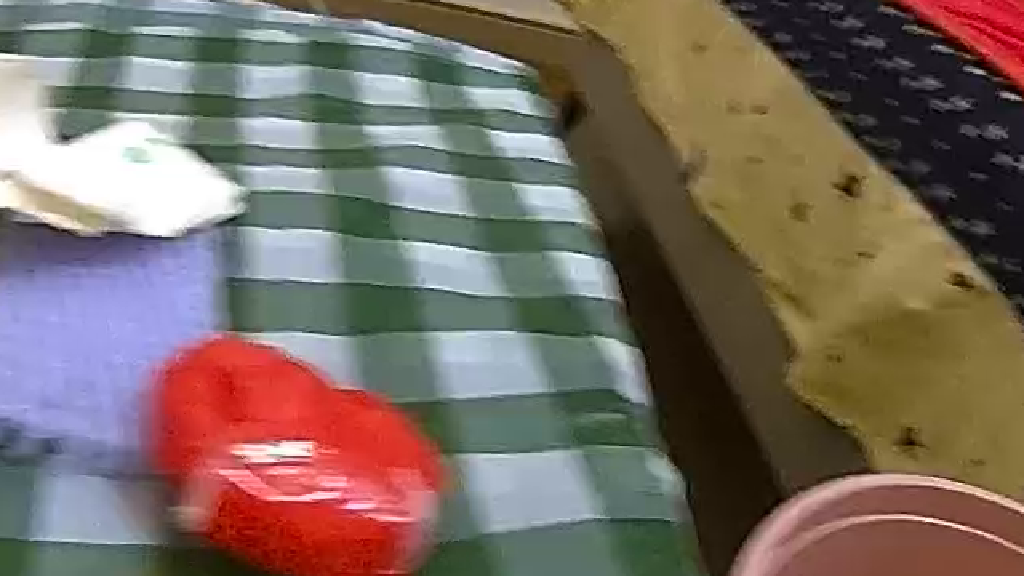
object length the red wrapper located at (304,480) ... 7.9 cm
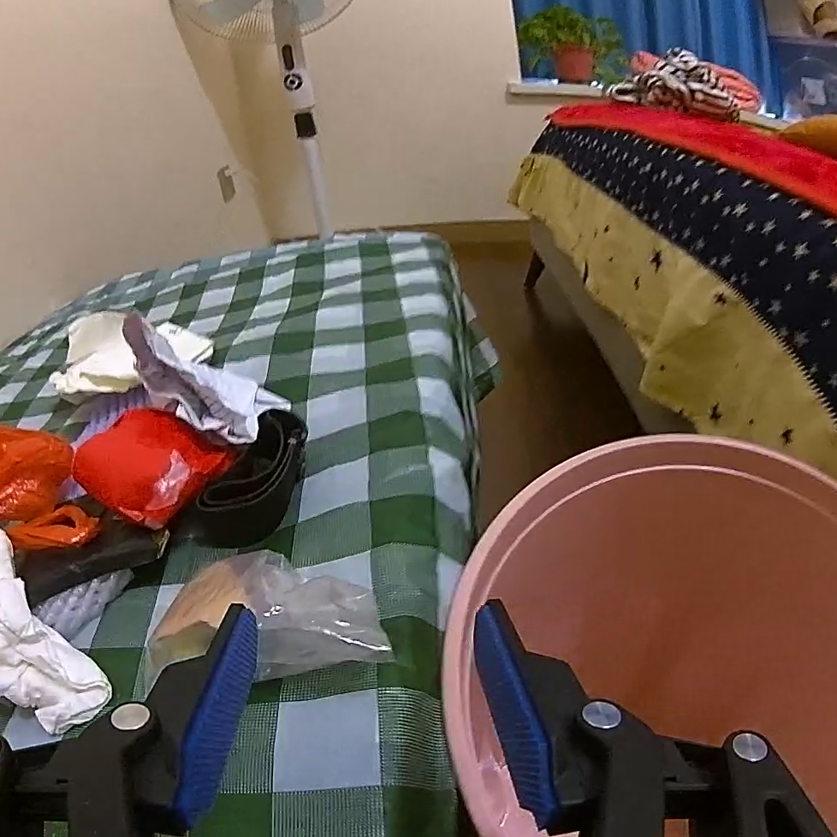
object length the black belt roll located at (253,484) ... 6.8 cm
